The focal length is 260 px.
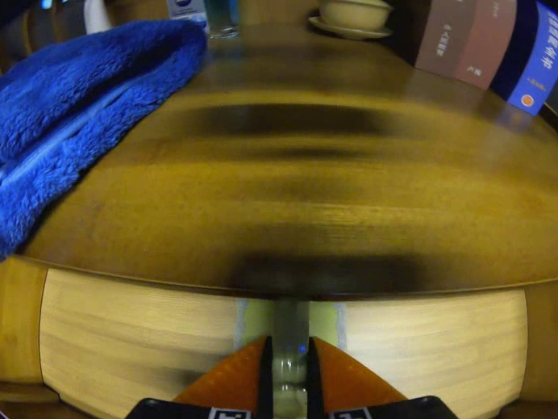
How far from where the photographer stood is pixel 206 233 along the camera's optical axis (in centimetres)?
8.2

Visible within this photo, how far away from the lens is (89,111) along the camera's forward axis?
0.303ft

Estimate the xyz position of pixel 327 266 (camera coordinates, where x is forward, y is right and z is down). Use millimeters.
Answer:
(74, 14, 19)

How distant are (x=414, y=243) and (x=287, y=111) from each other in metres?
0.087

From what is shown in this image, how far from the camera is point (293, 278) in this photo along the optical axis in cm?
7.2

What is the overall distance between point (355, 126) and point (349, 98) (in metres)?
0.029

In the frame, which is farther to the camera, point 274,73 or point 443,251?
point 274,73

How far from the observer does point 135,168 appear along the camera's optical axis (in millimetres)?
100

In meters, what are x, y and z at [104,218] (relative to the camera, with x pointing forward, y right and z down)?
(0.087, -0.068, 0.002)

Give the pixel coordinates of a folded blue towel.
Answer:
(68,130)

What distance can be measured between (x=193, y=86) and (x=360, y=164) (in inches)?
4.50

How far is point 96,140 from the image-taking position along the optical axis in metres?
0.098

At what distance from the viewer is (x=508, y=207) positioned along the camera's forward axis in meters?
0.084

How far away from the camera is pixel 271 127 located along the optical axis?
110 mm

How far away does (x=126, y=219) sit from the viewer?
8.6 centimetres

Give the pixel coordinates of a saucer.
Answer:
(350,32)

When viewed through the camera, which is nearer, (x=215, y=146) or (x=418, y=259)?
(x=418, y=259)

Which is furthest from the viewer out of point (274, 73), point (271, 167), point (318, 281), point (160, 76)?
point (274, 73)

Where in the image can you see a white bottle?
(187, 4)

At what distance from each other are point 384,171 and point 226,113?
7.8 cm
